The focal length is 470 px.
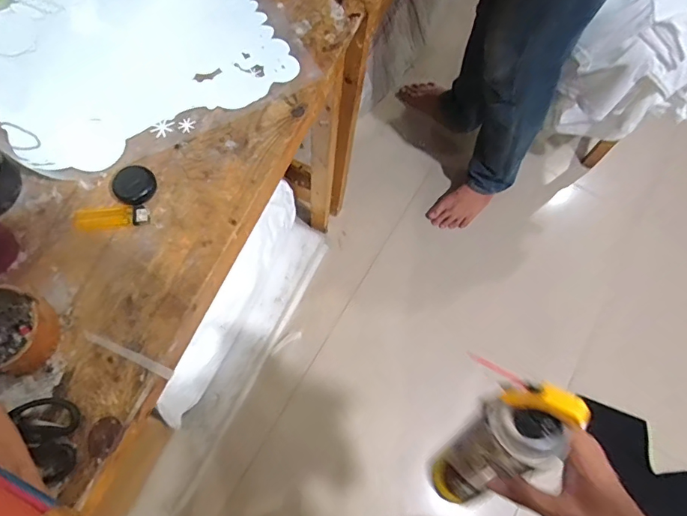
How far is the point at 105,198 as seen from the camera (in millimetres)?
529

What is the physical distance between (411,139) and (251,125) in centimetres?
90.8

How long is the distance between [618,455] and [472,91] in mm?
977

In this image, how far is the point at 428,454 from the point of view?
1.127m

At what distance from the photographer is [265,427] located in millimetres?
1128

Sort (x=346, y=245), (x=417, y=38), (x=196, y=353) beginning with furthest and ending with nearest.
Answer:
1. (x=417, y=38)
2. (x=346, y=245)
3. (x=196, y=353)

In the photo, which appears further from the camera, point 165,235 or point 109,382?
point 165,235

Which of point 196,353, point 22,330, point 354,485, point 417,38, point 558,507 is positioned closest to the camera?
point 558,507

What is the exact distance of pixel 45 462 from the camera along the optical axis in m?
0.430

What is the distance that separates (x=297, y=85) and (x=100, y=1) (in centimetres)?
28.1

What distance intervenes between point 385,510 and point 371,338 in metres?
0.396

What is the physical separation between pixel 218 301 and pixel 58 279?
1.840 ft

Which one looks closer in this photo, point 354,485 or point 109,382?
point 109,382

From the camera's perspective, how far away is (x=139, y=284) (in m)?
0.501

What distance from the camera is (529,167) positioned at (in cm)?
143.0

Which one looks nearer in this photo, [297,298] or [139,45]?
[139,45]

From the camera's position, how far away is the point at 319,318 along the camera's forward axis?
3.927ft

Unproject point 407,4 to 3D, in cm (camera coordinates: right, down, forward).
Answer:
(18.1, -72.7, 135.8)

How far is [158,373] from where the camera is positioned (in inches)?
18.28

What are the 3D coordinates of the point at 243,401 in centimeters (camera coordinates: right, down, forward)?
(-24.3, 34.5, 111.0)

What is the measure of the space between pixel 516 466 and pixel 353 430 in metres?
0.824

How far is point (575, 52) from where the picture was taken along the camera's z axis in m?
0.948

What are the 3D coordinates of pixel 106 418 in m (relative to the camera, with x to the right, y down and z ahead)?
(-0.237, 0.160, 0.452)
